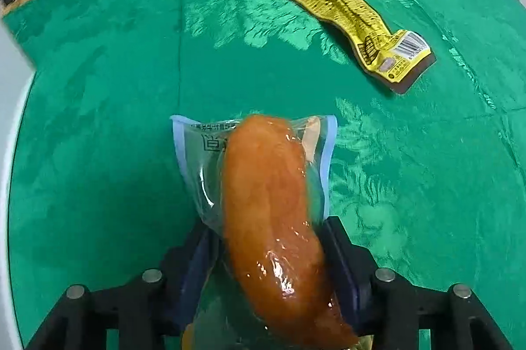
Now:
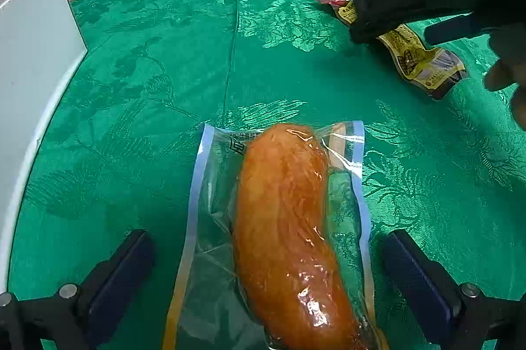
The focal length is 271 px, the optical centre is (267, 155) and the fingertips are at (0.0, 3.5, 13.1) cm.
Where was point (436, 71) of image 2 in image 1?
[400, 60]
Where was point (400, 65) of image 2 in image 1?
[361, 54]
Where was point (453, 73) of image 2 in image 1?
[418, 62]
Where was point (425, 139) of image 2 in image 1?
[390, 138]
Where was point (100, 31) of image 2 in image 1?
[46, 44]
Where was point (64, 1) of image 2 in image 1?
[3, 31]
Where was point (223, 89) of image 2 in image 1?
[175, 107]
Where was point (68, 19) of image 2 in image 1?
[9, 47]
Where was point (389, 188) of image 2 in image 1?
[352, 200]
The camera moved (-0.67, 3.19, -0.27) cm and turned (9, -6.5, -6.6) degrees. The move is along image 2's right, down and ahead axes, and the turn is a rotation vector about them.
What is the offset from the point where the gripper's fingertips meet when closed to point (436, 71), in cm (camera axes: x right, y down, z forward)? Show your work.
In image 1: (400, 60)
Lens distortion: too large to triangulate
Estimated depth ≈ 16.0 cm
Right of the camera ≈ 12.2 cm
Down from the camera ≈ -6.1 cm
From the fingertips = (right, down, depth) - fingertips = (12.2, -6.1, 16.0) - (0.0, 3.5, 13.1) = (12.2, -9.6, 2.9) cm
Between the fingers? no
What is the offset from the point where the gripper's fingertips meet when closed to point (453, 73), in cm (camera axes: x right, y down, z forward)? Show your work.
In image 1: (418, 62)
Lens distortion: too large to triangulate
Estimated depth ≈ 15.4 cm
Right of the camera ≈ 13.4 cm
Down from the camera ≈ -5.9 cm
From the fingertips = (right, down, depth) - fingertips = (13.4, -5.9, 15.4) - (0.0, 3.5, 13.1) = (13.4, -9.4, 2.3) cm
Between the fingers? no
